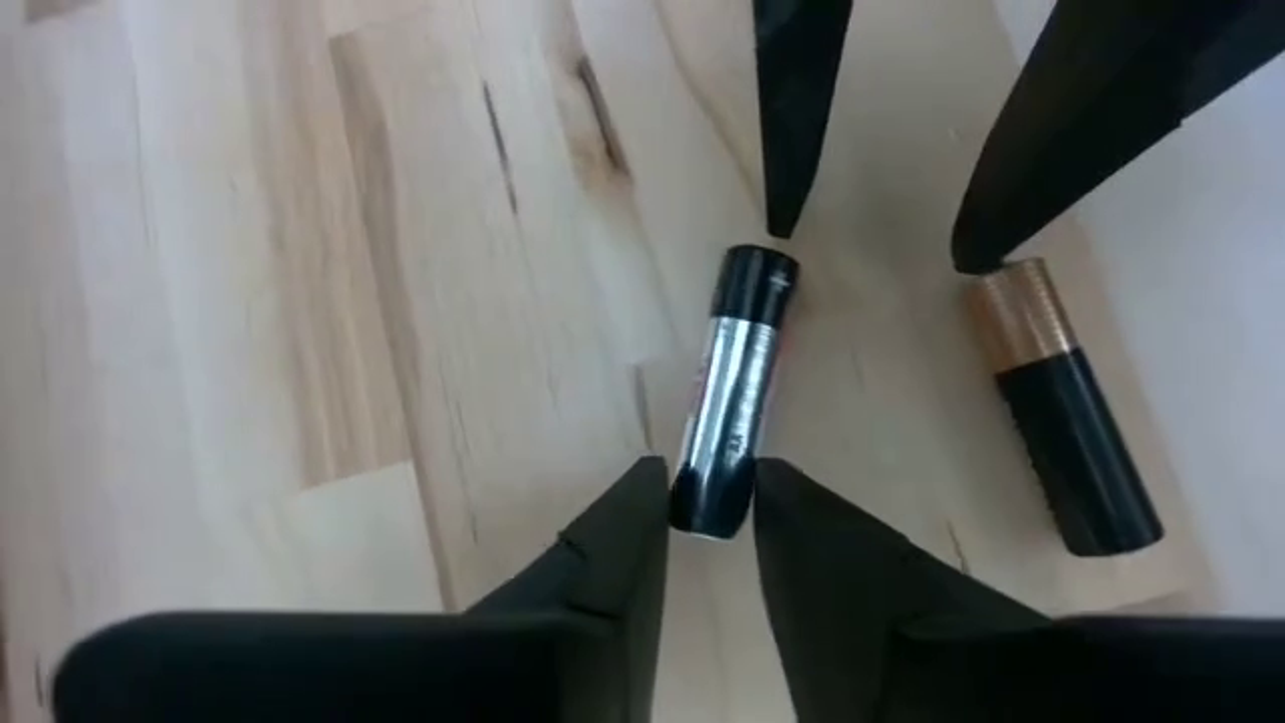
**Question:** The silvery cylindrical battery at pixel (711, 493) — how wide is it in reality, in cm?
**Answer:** 1.2 cm

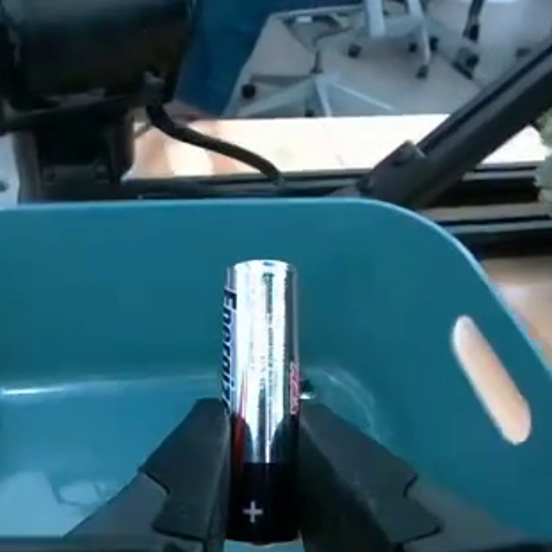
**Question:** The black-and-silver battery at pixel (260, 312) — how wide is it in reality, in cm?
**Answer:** 1.3 cm

